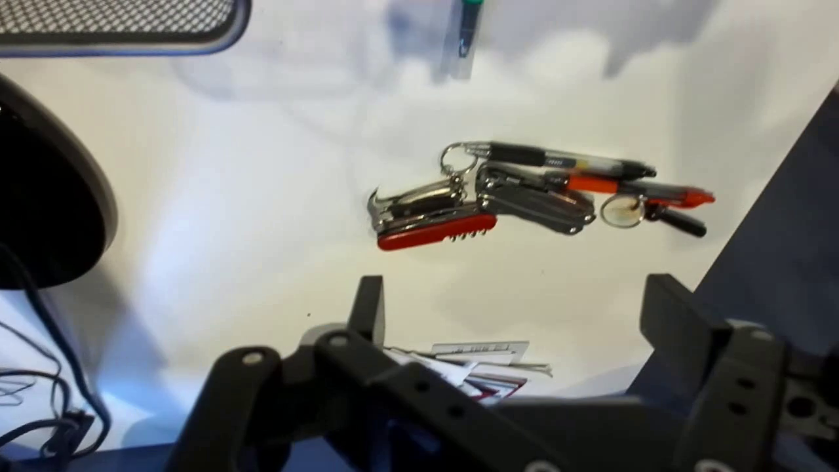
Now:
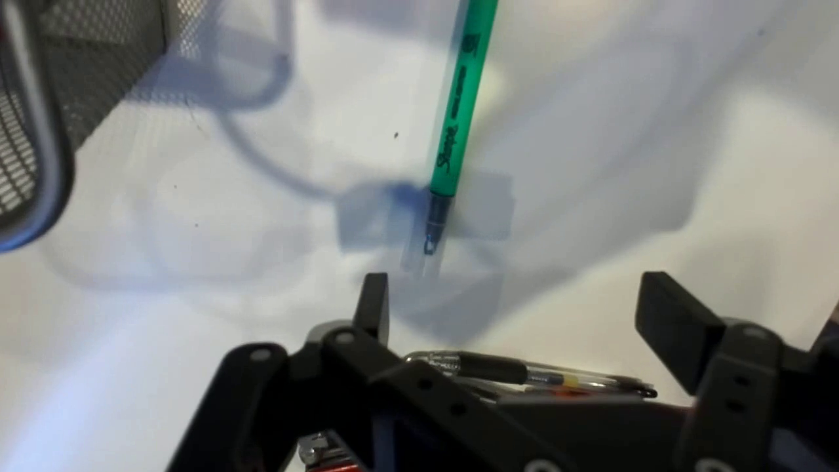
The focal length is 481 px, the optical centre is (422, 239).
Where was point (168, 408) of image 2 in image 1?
[274, 192]
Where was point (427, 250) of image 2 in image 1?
[461, 54]
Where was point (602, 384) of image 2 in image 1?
[608, 167]
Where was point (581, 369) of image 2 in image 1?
[592, 154]
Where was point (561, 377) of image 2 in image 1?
[574, 161]
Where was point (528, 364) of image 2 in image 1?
[547, 151]
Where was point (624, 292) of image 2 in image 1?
[632, 84]
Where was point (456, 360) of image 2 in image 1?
[488, 148]
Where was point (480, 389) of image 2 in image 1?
[506, 173]
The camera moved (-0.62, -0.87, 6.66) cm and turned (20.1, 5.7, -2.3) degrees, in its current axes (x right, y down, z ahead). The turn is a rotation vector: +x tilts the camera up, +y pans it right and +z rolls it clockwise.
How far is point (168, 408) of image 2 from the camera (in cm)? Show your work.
Match in image 1: (274, 192)
Lens distortion: small
With the camera's turn undone = (274, 192) rotated by (-20.1, -5.7, 2.3) degrees = (213, 358)
Shift in y = 358 - 408 = -50 px
Pixels from centre = 358 - 239 = 119 px
Depth = (focal length * move down - pixels from centre * move ahead) / shift = (481 * (-0.87) - 119 * 6.66) / (-50) = (-418.47 - 792.54) / (-50) = -1211.01 / (-50) = 24.2 cm
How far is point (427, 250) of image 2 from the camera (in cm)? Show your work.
Match in image 1: (461, 54)
Lens distortion: small
With the camera's turn undone = (461, 54) rotated by (-20.1, -5.7, 2.3) degrees = (415, 232)
Shift in y = 232 - 250 = -18 px
Pixels from centre = 232 - 239 = -7 px
Depth = (focal length * move down - pixels from centre * move ahead) / shift = (481 * (-0.87) - (-7) * 6.66) / (-18) = (-418.47 - (-46.62)) / (-18) = -371.85 / (-18) = 20.7 cm
